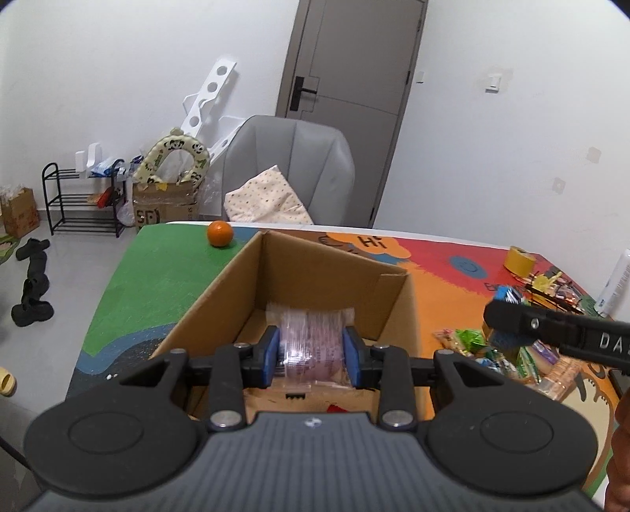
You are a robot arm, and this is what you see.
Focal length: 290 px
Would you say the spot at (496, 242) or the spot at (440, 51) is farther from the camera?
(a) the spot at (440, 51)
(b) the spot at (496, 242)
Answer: a
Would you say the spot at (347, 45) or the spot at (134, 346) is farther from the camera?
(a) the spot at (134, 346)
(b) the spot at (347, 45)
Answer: b
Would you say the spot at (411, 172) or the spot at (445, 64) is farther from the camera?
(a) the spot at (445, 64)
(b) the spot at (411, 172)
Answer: b
